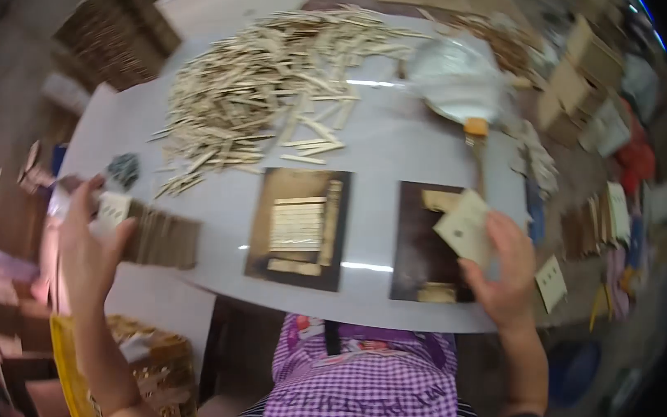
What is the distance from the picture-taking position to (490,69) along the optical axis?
0.389 m

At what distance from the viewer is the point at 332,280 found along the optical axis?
38.3 cm

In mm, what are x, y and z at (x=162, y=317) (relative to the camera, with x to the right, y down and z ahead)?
(-535, 361, 616)

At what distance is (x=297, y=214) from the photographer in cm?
40.9

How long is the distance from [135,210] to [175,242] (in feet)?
0.347

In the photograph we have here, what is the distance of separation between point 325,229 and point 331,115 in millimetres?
219

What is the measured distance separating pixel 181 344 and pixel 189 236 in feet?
1.380

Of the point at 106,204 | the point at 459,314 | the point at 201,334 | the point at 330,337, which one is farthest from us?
the point at 201,334

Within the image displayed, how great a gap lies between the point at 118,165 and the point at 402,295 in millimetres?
724

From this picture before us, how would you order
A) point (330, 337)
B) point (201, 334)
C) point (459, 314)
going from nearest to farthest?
point (459, 314), point (330, 337), point (201, 334)

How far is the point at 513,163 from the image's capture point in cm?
40.3

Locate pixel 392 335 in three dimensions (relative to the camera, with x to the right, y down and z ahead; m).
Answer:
(0.111, 0.230, 0.409)

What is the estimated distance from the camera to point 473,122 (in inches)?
14.00

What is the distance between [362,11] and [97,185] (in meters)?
0.883

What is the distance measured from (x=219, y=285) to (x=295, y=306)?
13.7 cm

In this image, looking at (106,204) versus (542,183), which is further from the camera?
(542,183)

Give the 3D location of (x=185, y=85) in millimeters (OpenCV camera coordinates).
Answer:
(-369, -314, 508)

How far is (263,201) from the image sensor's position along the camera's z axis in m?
0.420

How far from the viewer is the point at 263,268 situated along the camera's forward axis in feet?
1.281

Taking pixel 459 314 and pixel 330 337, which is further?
pixel 330 337

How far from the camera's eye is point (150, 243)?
29.9 cm

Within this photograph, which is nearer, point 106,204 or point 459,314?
point 106,204

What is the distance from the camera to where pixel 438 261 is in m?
0.355
